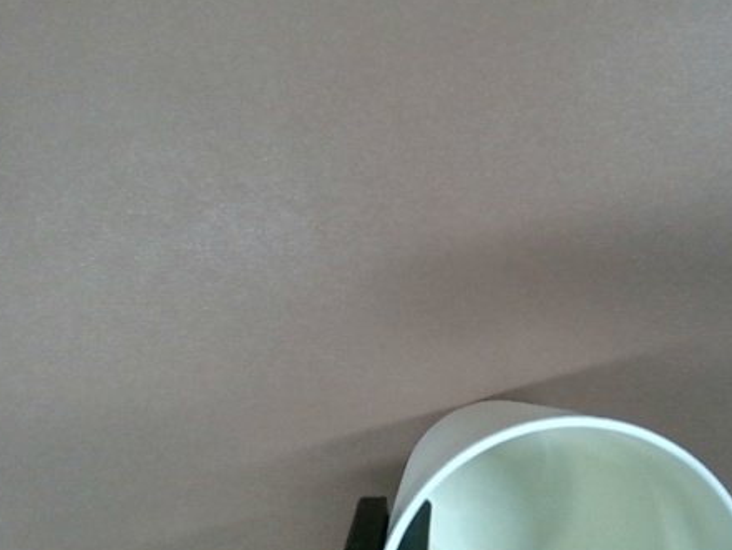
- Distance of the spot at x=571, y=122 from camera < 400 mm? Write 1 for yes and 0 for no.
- 1
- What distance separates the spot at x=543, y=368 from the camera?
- 196 mm
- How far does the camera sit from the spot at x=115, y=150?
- 206 mm
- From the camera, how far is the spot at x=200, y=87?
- 203 mm
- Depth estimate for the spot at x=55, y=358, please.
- 211 mm
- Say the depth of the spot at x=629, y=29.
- 191 mm
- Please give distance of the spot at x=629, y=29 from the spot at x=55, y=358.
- 204 mm
